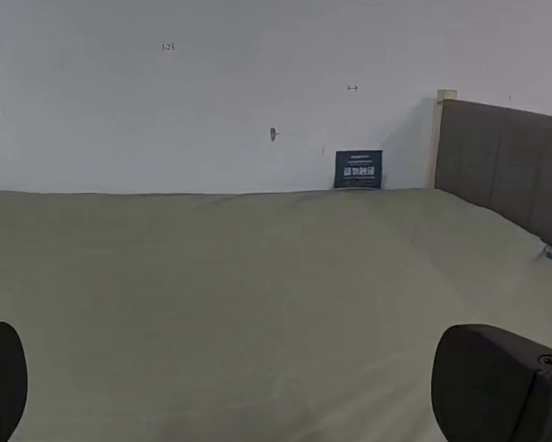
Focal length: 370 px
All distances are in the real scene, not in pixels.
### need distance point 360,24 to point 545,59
96.3 centimetres

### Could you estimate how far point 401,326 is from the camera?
54.8 centimetres

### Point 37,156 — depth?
104.6 centimetres

